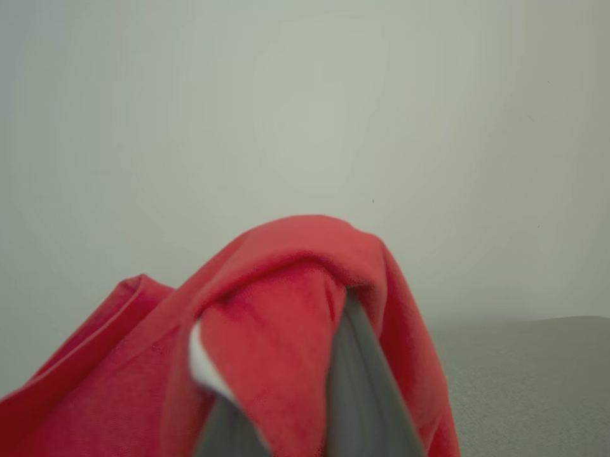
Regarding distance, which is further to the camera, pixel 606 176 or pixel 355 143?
pixel 606 176

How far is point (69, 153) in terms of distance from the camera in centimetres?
61.8

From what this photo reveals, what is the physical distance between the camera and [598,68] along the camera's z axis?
82.5cm

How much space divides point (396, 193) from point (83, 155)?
68.5cm

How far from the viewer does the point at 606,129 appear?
88.2cm

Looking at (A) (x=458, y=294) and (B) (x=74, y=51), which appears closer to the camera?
(B) (x=74, y=51)

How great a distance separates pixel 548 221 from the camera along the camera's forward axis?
0.90 m

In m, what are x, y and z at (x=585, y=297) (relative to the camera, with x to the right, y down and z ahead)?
(0.909, 0.222, 1.007)

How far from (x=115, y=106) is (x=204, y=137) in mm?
175

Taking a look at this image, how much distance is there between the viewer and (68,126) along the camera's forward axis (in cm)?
60.9

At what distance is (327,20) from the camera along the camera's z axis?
67.0 centimetres

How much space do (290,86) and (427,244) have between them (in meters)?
0.51

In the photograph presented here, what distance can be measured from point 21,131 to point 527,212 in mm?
1201

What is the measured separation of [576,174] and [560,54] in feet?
1.05

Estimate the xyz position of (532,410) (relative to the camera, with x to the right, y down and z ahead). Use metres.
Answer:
(0.351, 0.280, 0.463)

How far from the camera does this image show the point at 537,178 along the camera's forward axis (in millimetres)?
864

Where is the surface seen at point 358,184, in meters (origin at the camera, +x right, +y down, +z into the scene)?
(0.125, -0.103, 0.756)

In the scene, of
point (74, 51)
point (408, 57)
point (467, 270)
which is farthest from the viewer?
point (467, 270)

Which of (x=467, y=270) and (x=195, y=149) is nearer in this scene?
(x=195, y=149)

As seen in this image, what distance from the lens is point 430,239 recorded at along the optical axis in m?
0.83

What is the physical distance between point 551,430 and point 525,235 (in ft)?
1.97

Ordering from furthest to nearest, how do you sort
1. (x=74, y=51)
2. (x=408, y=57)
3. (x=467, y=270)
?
(x=467, y=270)
(x=408, y=57)
(x=74, y=51)

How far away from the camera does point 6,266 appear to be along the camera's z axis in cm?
62.7
